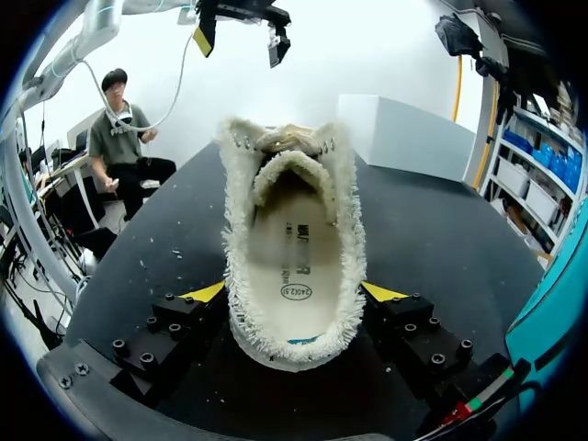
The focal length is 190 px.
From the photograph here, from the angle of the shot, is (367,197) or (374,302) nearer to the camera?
(374,302)

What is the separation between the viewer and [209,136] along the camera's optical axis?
4.778 ft

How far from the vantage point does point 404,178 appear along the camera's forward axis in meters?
0.317

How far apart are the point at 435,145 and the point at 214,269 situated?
450mm

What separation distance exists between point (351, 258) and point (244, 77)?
1614 mm

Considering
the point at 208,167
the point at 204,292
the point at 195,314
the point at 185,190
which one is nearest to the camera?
the point at 195,314

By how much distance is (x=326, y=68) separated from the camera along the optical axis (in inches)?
45.56

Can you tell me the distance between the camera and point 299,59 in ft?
3.664

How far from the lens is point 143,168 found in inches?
36.76

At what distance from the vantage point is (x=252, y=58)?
3.583 ft

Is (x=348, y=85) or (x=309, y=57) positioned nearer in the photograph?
(x=309, y=57)

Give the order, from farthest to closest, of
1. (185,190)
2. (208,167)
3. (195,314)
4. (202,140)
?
(202,140) > (208,167) > (185,190) > (195,314)

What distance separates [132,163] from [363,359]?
1326mm

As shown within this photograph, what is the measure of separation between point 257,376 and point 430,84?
205.4 centimetres

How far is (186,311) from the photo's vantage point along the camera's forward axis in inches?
2.46

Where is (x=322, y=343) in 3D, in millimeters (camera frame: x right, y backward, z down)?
(11, -65, 50)

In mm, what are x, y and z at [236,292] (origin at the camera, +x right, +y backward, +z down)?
(-25, -79, 33)

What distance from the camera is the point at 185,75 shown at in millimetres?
1094

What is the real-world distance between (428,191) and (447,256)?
0.173 m

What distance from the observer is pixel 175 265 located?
13.7 centimetres

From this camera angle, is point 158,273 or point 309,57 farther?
point 309,57

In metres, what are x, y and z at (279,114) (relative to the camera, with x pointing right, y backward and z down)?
(-0.116, -1.387, -0.825)

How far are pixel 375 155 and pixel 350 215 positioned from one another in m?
0.304
